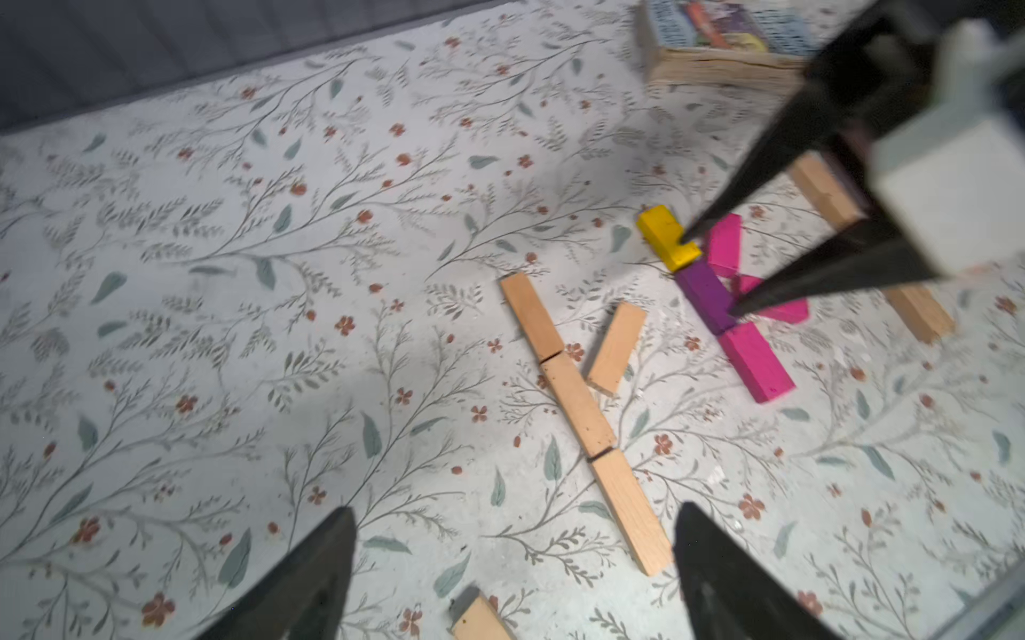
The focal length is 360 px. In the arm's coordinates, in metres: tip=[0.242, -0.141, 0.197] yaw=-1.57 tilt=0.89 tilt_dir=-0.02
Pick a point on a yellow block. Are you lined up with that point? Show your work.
Yellow block: at (664, 236)
Where the gripper would land if lowered straight down: (506, 502)
Error right in the picture ≈ 0.147 m
Error up in the picture ≈ 0.209 m
Picture right, in the arm's axes = (cos(yaw), sin(yaw)) = (cos(-1.57), sin(-1.57)) = (0.001, -1.000)
Picture up, in the arm's axes = (-sin(yaw), cos(yaw)) = (1.000, 0.001)
Move = error right × picture right + error up × picture up = 0.147 × (0.001, -1.000) + 0.209 × (1.000, 0.001) = (0.209, -0.147) m
Target = tip + move = (0.242, -0.141) + (0.209, -0.147) = (0.451, -0.288) m
Length of the move = √(0.209² + (-0.147)²) = 0.256 m
Lined up (within 0.02 m)? 0.256 ≥ 0.02, so no
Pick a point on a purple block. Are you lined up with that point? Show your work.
Purple block: at (708, 296)
Where the gripper would land if lowered straight down: (506, 502)
Error right in the picture ≈ 0.176 m
Error up in the picture ≈ 0.151 m
Picture right, in the arm's axes = (cos(yaw), sin(yaw)) = (cos(-1.57), sin(-1.57)) = (0.001, -1.000)
Picture up, in the arm's axes = (-sin(yaw), cos(yaw)) = (1.000, 0.001)
Move = error right × picture right + error up × picture up = 0.176 × (0.001, -1.000) + 0.151 × (1.000, 0.001) = (0.151, -0.176) m
Target = tip + move = (0.242, -0.141) + (0.151, -0.176) = (0.393, -0.317) m
Length of the move = √(0.151² + (-0.176)²) = 0.232 m
Lined up (within 0.02 m)? 0.232 ≥ 0.02, so no
